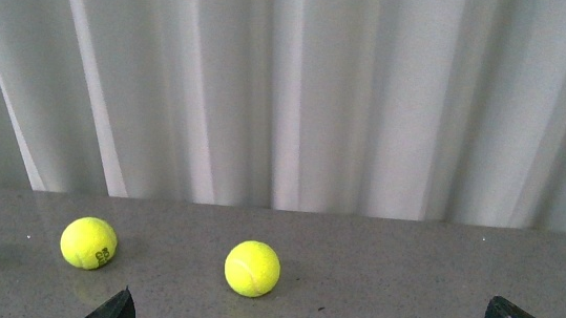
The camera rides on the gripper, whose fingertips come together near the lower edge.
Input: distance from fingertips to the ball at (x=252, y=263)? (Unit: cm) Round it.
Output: around 40 centimeters
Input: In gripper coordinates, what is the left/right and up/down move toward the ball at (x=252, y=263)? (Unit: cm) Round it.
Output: 3 centimeters to the left, 23 centimeters down
